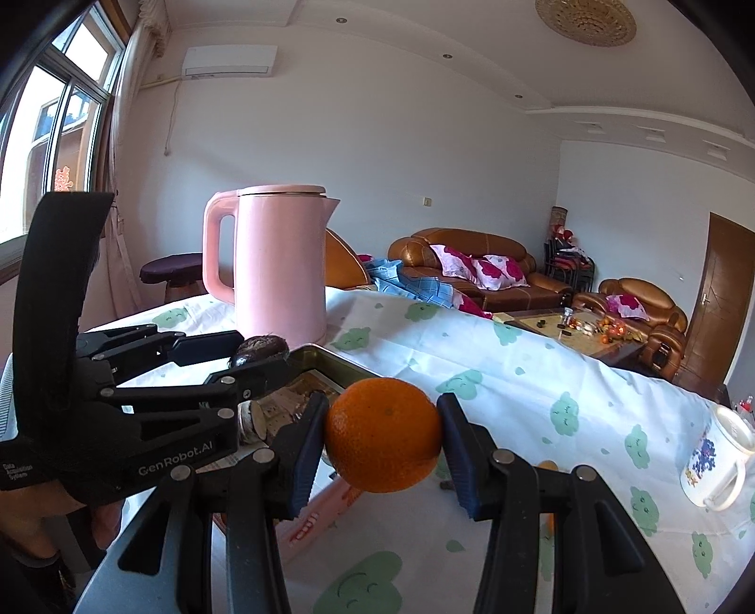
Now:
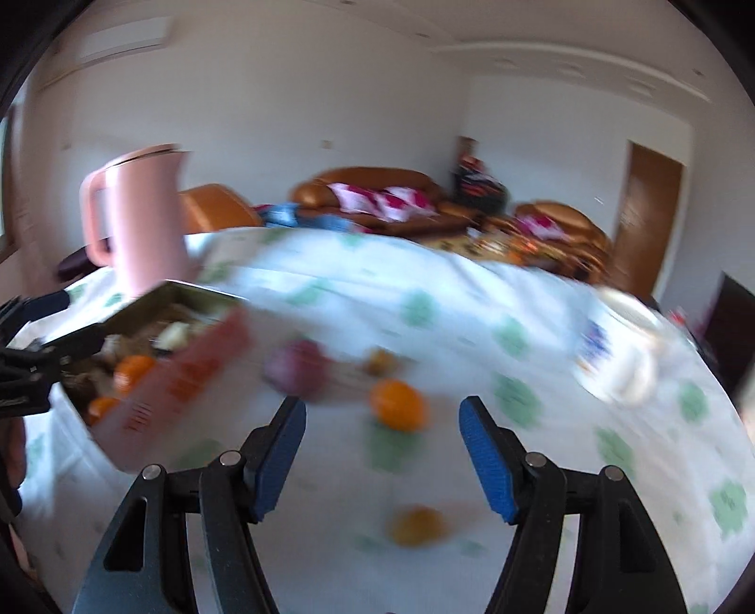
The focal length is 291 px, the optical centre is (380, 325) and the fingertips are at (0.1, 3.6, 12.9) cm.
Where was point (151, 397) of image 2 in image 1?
[323, 505]
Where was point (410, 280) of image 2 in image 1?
[559, 383]
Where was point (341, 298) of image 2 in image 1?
[495, 396]
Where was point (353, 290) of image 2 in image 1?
[505, 388]
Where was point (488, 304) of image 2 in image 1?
[620, 413]
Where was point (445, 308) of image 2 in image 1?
[585, 414]
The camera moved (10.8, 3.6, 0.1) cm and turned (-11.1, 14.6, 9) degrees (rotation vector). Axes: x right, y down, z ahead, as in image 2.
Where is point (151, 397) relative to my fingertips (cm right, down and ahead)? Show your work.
In image 1: (323, 505)
Lens distortion: too large to triangulate
Estimated depth ≈ 16.0 cm
Right of the camera ≈ -17.0 cm
Down from the camera ≈ 5.4 cm
From the fingertips = (right, down, depth) - fingertips = (-17.0, 5.4, 16.0) - (0.1, 3.6, 12.9) = (-17.1, 1.8, 3.1) cm
Between the fingers? no
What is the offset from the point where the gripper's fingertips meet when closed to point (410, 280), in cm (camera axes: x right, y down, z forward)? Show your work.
In image 1: (559, 383)
Lens distortion: too large to triangulate
Estimated depth ≈ 37.5 cm
Right of the camera = (x - centre x) · depth / focal length = (410 - 380) · 37.5 / 291 = 3.9 cm
Down from the camera = (y - centre y) · depth / focal length = (280 - 325) · 37.5 / 291 = -5.8 cm
From the fingertips = (right, down, depth) - fingertips = (3.9, -5.8, 37.5) - (0.1, 3.6, 12.9) = (3.8, -9.4, 24.6) cm
Between the fingers? no
